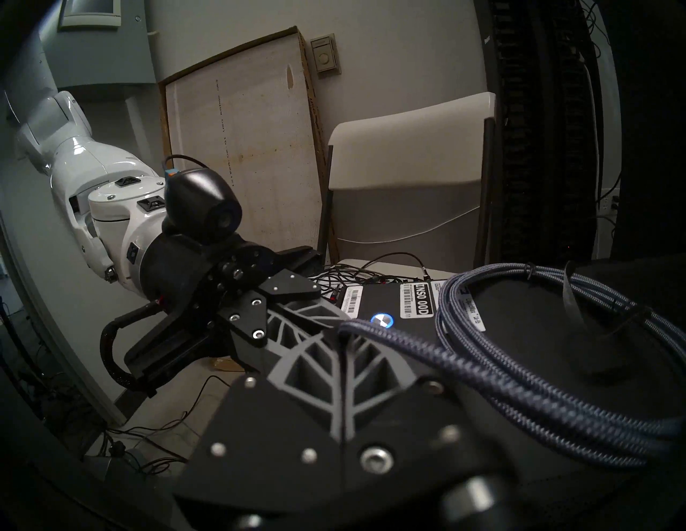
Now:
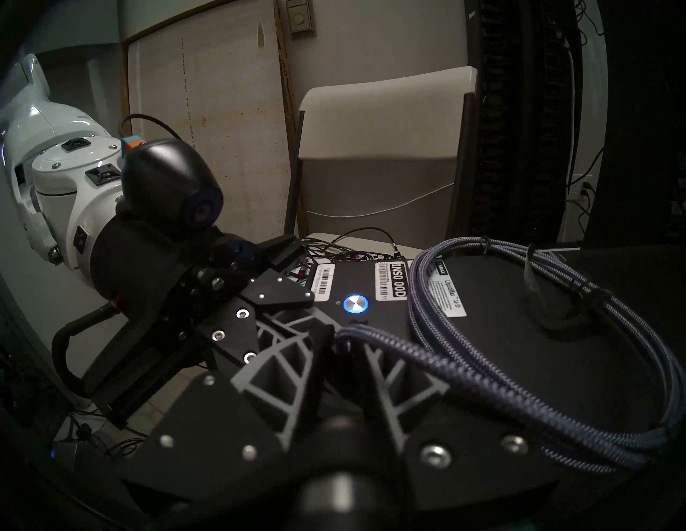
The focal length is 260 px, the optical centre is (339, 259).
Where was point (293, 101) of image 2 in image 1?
[322, 137]
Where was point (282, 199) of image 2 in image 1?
[314, 228]
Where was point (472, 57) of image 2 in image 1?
[491, 83]
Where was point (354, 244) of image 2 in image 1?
[384, 269]
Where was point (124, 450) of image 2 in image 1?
[156, 468]
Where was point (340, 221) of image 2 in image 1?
[370, 247]
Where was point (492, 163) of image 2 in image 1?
[520, 183]
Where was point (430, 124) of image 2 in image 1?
[453, 150]
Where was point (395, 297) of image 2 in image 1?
[418, 314]
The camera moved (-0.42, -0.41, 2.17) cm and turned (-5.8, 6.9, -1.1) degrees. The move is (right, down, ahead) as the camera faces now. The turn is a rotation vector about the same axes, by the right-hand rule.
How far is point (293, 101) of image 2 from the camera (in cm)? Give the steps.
In image 1: (322, 137)
Lens distortion: too large to triangulate
Depth by eye ≈ 81.8 cm
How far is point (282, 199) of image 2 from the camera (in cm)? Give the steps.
In image 1: (314, 228)
Lens distortion: small
With the camera's turn undone = (314, 228) rotated by (5.8, -6.9, 1.1) degrees = (282, 199)
Shift in x = 282 - 282 = 0 px, too small to triangulate
Depth by eye ≈ 86.6 cm
